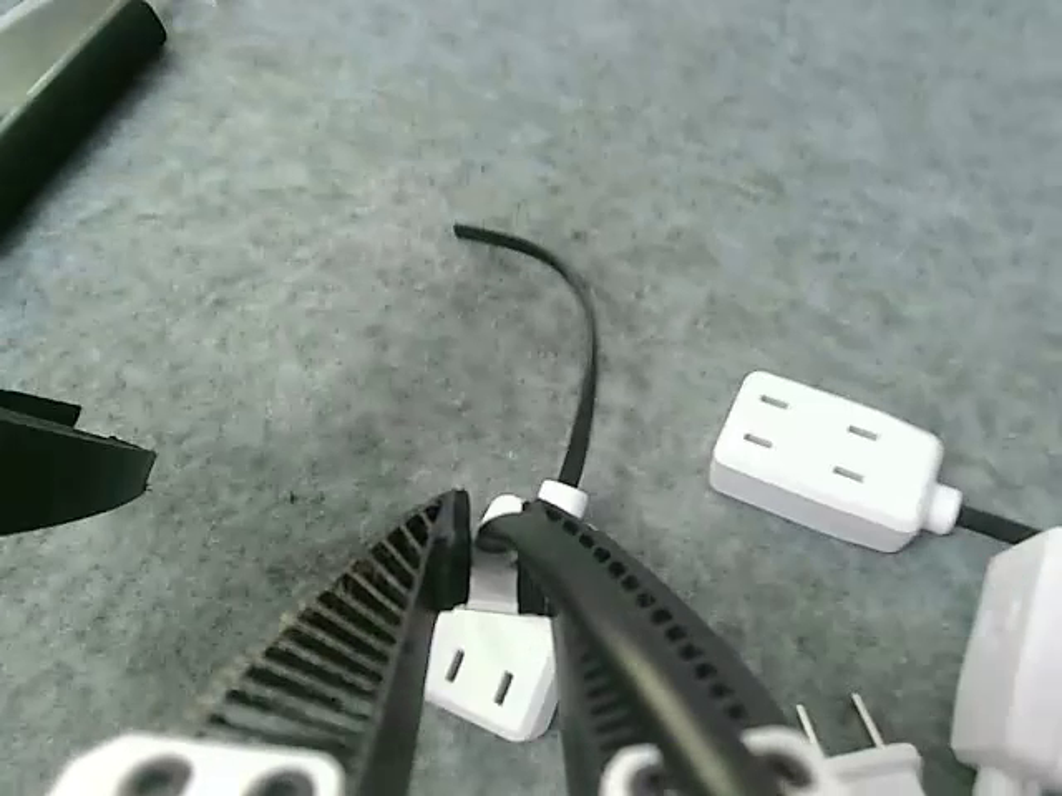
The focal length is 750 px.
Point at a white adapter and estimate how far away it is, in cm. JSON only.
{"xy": [827, 463], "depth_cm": 17.8}
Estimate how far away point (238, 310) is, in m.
0.251
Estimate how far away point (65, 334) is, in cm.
25.5
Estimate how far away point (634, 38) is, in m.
0.307
